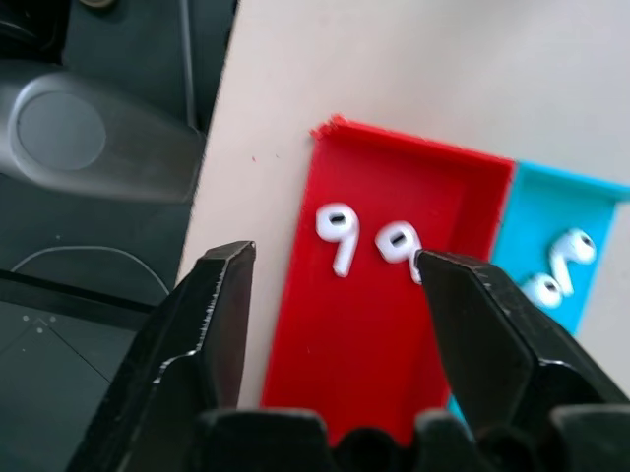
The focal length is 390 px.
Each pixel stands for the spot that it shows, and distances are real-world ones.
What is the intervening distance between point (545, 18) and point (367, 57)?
7.8 centimetres

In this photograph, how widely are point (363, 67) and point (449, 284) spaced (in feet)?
0.37

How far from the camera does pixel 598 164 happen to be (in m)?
0.17

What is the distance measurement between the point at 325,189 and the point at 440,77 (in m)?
0.07

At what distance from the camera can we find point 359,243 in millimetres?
171

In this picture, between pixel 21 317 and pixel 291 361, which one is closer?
pixel 291 361

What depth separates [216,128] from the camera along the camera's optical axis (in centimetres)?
16.3

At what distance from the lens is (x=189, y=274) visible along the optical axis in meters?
0.07

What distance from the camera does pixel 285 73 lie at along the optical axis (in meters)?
0.16

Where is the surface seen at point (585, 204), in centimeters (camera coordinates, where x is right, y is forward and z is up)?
(12.3, 17.2, 1.4)

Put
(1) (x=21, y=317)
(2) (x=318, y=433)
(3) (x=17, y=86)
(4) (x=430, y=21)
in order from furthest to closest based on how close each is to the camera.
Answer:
(1) (x=21, y=317), (3) (x=17, y=86), (4) (x=430, y=21), (2) (x=318, y=433)

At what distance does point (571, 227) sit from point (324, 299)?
0.382ft

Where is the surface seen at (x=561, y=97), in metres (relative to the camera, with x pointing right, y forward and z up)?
(0.110, 0.168, 0.060)

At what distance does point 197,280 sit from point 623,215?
19.6 cm

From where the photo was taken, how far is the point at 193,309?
0.07 m

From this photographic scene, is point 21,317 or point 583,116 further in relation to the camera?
point 21,317

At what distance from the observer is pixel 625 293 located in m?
0.18

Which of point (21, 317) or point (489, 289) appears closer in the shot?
point (489, 289)

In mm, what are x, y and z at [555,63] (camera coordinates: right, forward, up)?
(106, 166, 75)

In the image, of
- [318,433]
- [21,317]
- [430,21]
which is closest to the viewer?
[318,433]

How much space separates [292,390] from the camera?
0.588 ft

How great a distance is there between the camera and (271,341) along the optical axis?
0.18 metres

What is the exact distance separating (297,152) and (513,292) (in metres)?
0.11
